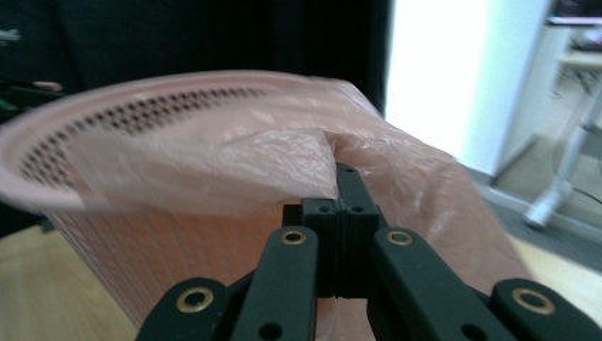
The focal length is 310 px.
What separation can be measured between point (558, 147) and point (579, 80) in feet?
5.543

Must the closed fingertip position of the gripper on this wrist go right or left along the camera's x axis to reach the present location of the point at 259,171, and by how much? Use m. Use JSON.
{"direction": "left", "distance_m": 0.024}

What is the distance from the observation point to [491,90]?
1518mm

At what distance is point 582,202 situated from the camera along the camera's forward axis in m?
1.541

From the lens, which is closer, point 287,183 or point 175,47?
point 287,183

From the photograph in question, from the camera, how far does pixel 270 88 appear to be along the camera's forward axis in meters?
0.362

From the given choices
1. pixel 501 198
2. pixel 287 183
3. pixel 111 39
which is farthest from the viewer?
pixel 501 198

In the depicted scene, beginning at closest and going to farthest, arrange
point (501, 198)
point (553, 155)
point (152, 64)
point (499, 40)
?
point (152, 64) < point (499, 40) < point (501, 198) < point (553, 155)

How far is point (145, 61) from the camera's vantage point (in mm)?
1176

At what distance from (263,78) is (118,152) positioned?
0.827 ft

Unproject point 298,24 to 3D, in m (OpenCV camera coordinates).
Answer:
(-0.007, -0.728, 1.545)

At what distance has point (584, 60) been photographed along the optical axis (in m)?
1.068

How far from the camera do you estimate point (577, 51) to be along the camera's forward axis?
1.165 metres

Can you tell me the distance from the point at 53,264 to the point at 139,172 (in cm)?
46.7

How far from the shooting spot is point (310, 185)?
0.318ft

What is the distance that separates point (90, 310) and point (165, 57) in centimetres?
107.0

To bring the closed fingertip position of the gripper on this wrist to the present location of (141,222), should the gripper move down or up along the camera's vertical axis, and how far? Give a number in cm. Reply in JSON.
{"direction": "down", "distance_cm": 2.0}

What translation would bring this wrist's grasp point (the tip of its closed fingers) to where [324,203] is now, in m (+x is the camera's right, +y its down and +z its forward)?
(-0.002, 0.003, -0.028)

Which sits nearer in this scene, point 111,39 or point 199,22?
point 111,39

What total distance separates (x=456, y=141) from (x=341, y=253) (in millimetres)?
1883

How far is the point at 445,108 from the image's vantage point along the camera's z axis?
67.53 inches

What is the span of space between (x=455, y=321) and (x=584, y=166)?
7.872 ft

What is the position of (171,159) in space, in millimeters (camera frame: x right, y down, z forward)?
(-53, -4, 127)

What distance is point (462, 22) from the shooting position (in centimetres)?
148.7

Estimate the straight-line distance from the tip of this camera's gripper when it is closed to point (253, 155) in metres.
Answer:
0.033

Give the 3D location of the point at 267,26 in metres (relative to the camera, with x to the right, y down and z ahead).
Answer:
(-0.153, -0.675, 1.447)
